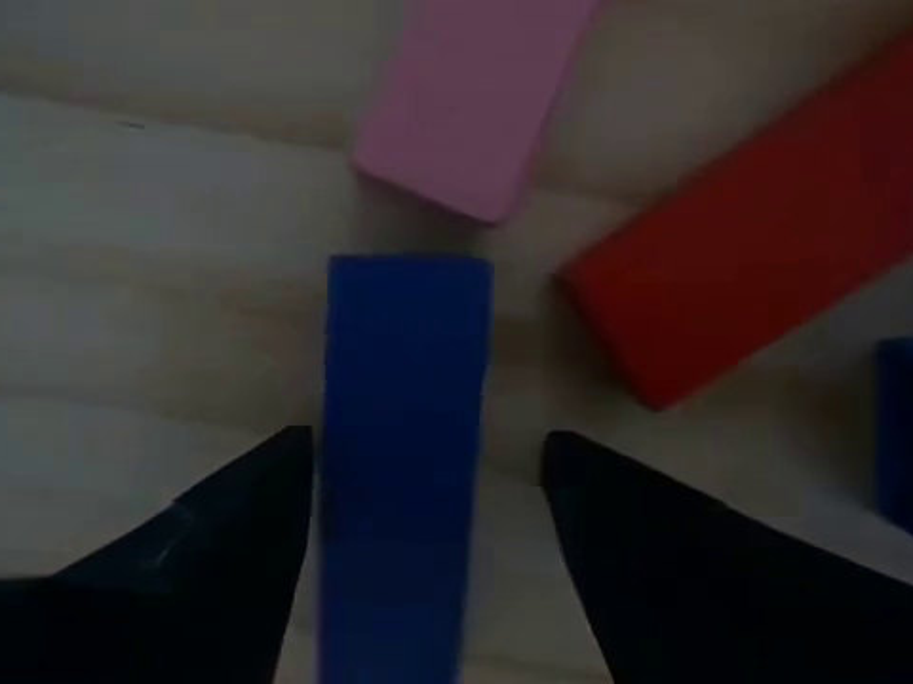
what move, relative to the hand itself, reaches the red block seen at (849, 187)
I need it in millimeters. Number only. Use signs: + is right and up and forward.

[57, 46, -5]

what move, relative to the hand itself, reaches the blue block seen at (407, 323)
I need it in millimeters. Number only. Use signs: + is right and up and forward.

[-7, 27, -11]

how far from the pink bar are the gripper tips right now
I need it in millimeters. Number only.

53

